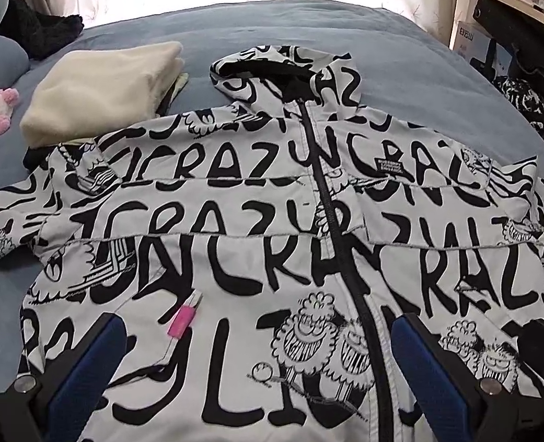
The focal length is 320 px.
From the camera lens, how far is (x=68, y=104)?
455 millimetres

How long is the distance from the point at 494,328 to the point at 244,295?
0.878 ft

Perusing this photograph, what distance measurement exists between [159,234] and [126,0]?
1.31m

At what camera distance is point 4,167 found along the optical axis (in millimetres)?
474

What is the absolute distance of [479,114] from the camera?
581 millimetres

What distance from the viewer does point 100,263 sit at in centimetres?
33.1

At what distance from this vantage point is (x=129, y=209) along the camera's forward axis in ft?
1.23

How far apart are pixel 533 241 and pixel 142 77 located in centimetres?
63.9

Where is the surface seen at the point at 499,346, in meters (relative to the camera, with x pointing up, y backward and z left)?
(-0.127, -0.252, -0.237)

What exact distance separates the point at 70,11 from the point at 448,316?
1691mm

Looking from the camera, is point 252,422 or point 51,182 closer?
point 252,422

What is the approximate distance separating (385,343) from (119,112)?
48.8 cm

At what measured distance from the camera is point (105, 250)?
340 millimetres

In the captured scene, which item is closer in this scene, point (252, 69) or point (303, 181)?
point (303, 181)

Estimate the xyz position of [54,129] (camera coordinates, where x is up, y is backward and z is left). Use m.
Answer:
(0.159, -0.443, 0.368)

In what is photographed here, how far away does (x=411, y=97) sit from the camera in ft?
1.97

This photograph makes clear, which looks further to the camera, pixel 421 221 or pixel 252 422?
pixel 421 221

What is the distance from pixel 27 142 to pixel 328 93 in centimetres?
55.3

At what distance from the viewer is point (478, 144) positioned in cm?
50.4

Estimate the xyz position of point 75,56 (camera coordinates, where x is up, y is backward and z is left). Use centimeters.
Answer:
(37.4, -55.5, 43.5)

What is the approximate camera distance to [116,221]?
35.9cm

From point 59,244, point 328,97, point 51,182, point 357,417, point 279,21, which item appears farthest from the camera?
point 279,21

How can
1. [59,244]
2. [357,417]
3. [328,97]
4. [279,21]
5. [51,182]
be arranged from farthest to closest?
[279,21], [328,97], [51,182], [59,244], [357,417]
